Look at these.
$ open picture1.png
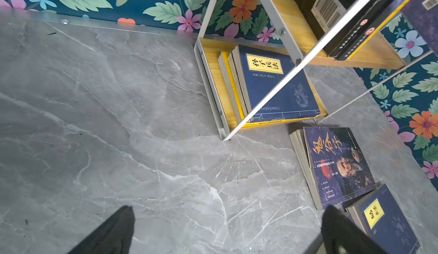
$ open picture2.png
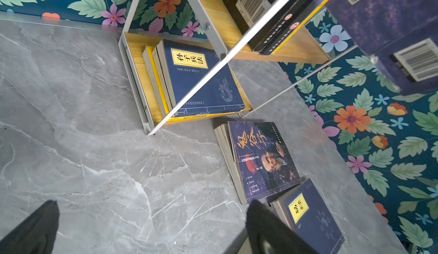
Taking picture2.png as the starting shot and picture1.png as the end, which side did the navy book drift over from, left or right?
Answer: left
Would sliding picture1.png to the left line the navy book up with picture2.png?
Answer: yes
